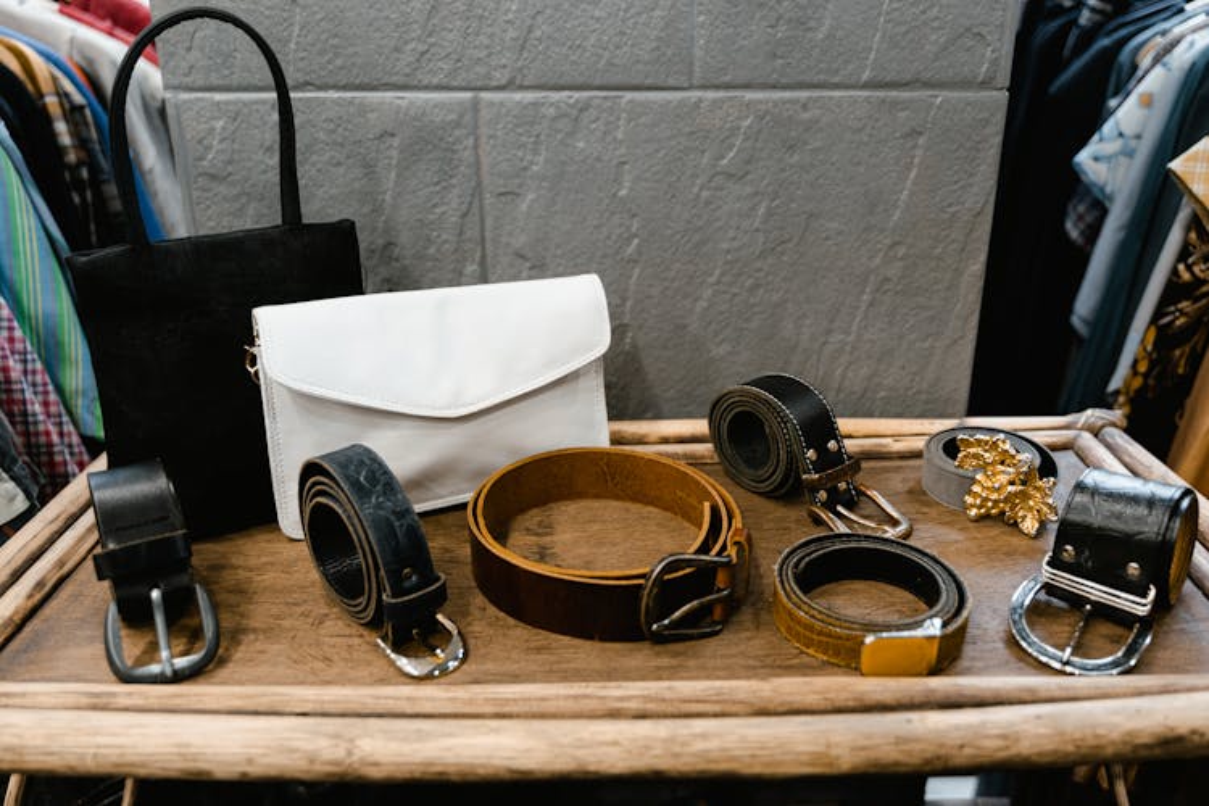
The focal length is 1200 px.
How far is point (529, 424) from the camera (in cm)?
85.2
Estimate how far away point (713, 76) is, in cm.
91.1
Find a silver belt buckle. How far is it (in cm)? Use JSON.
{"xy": [1092, 597], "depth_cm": 71.4}
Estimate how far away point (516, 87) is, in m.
0.905
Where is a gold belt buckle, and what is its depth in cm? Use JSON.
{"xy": [901, 652], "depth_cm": 66.6}
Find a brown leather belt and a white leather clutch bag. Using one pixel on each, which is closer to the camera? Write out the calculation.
Brown leather belt: pixel (627, 590), depth ~ 70.1 cm
White leather clutch bag: pixel (432, 381), depth ~ 80.4 cm
Comparison: 70.1 < 80.4
Answer: brown leather belt
